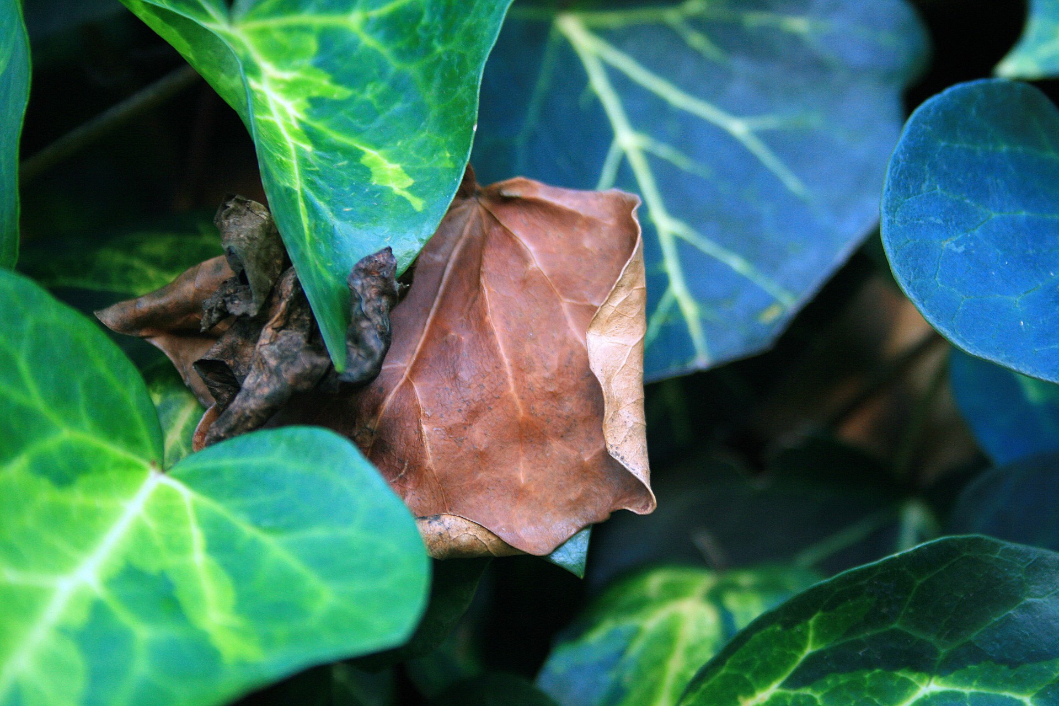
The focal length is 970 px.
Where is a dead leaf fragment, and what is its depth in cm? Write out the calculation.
Location: (513, 372)
Edges: (459, 552), (563, 191)
Apparent size = √((563 − 459)² + (552 − 191)²) = 376 px
Real size ≈ 6.5 cm
Depth = focal length × real size / apparent size = 970 × 6.5 / 376 = 16.8 cm
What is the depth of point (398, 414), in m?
0.166
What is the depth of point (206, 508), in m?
0.143
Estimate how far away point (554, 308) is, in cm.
17.2
